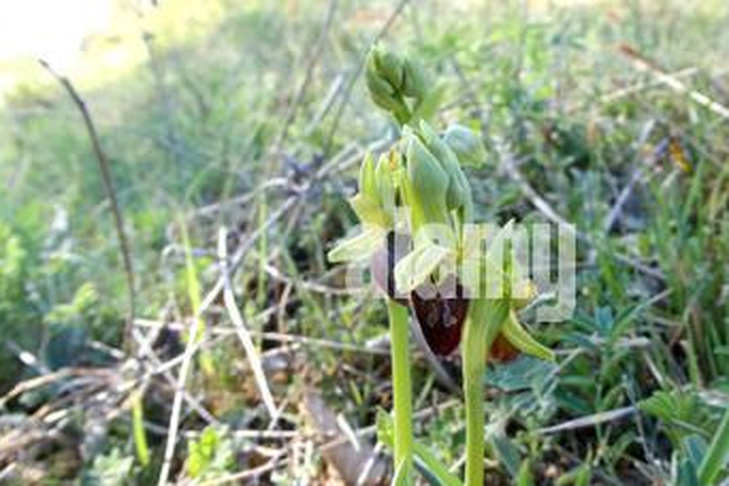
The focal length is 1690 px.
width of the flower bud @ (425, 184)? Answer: about 0.7 cm
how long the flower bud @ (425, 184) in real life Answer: about 1.6 cm
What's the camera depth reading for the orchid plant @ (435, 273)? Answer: about 30.2 cm
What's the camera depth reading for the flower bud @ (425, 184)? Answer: about 29.7 cm
